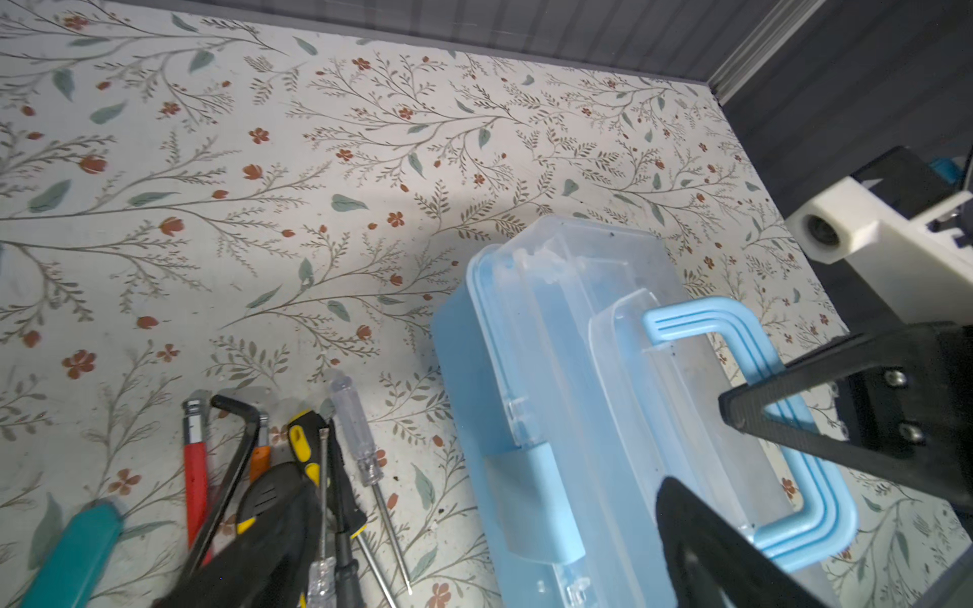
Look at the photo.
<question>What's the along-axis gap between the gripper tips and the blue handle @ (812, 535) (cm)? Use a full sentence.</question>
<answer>Along the gripper's pointing direction, the blue handle @ (812, 535) lies ahead of the fingertips by 3.7 cm.</answer>
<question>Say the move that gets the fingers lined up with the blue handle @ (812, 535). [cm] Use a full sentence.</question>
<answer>The in-plane displacement between the gripper axis and the blue handle @ (812, 535) amounts to 15.7 cm right and 7.8 cm down.</answer>
